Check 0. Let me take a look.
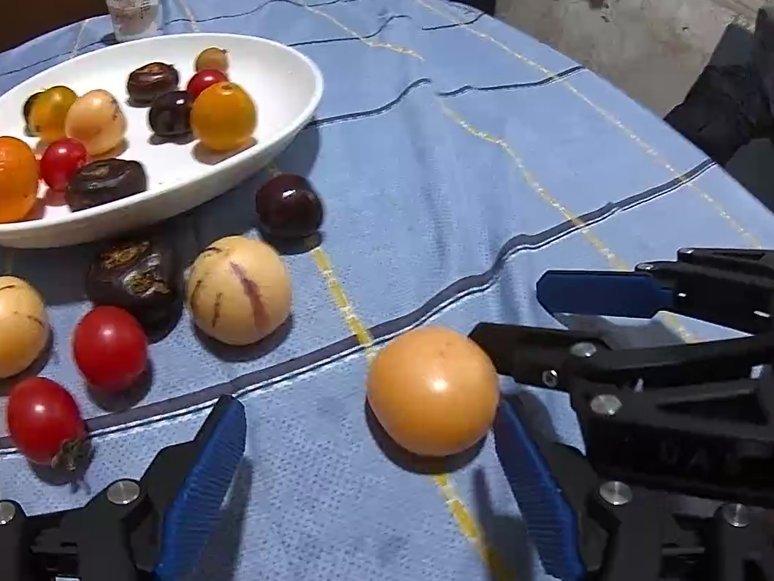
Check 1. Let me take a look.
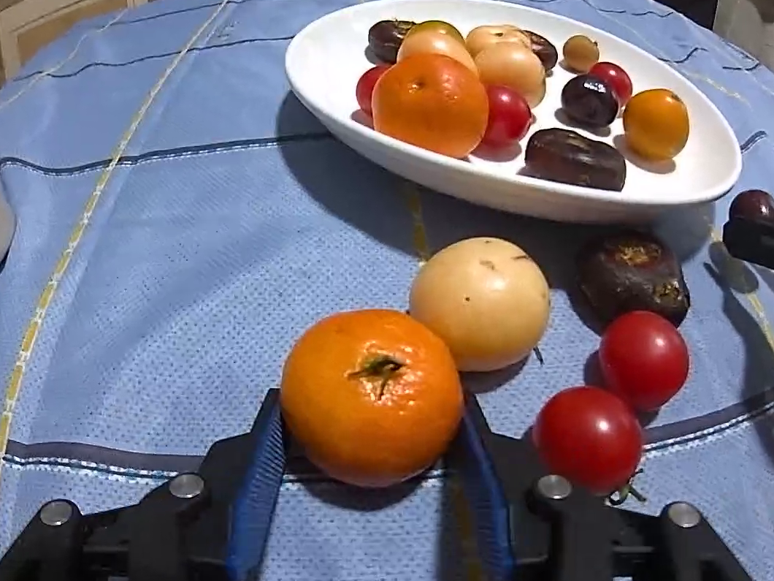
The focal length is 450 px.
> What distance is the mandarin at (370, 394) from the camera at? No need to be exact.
The mandarin at (370, 394) sits about 94 mm away.
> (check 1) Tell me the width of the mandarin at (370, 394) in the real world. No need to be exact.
Looks like 42 mm.
